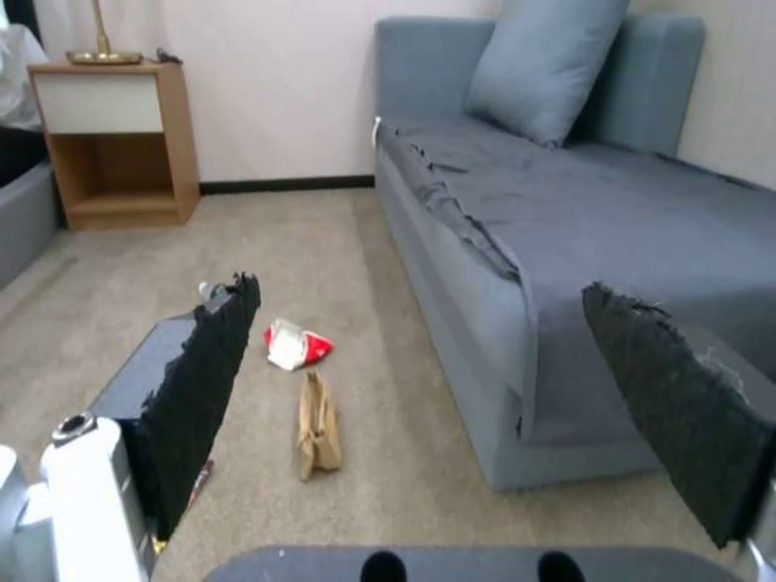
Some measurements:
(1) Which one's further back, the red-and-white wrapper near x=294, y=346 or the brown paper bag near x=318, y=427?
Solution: the red-and-white wrapper
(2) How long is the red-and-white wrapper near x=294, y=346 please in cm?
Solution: 14.5 cm
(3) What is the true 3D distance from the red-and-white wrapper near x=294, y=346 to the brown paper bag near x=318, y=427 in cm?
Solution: 23.0 cm
